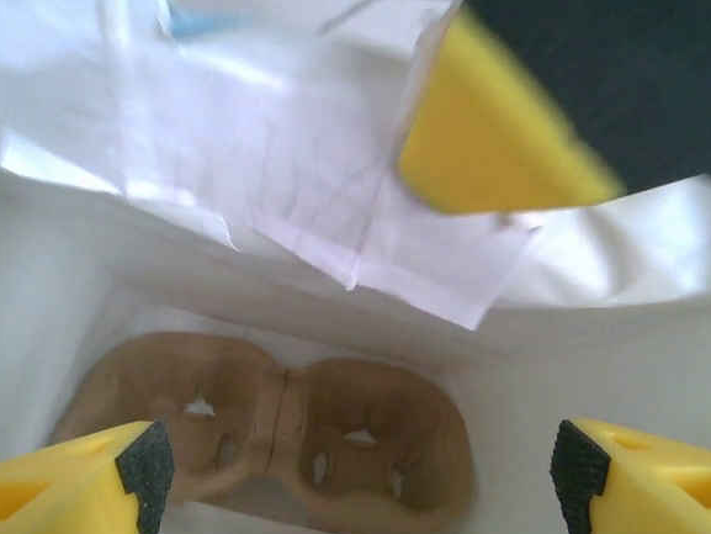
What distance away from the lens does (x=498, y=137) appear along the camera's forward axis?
7.8 centimetres

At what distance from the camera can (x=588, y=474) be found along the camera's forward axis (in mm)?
81

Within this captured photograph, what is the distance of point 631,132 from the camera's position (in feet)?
0.22

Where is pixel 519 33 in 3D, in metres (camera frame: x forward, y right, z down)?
(0.068, 0.023, -0.033)

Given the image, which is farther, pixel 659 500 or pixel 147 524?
pixel 147 524

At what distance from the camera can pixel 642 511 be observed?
2.62 inches

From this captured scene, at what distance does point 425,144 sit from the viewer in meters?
0.09

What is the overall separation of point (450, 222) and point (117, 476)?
0.08 meters

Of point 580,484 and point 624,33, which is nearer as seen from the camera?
point 624,33

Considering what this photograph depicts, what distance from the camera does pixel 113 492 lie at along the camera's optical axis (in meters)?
0.07

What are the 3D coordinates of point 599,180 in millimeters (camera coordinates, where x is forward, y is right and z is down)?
(73, 37, -13)

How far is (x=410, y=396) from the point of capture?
328mm

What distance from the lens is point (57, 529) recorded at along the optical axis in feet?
0.20

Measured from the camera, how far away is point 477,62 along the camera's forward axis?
71mm

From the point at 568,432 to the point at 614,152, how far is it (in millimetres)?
50

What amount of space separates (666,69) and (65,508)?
98 mm

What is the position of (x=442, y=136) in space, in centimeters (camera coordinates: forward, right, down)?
(8.8, 1.6, -2.4)

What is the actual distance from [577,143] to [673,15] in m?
0.02

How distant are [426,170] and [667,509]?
0.222 ft
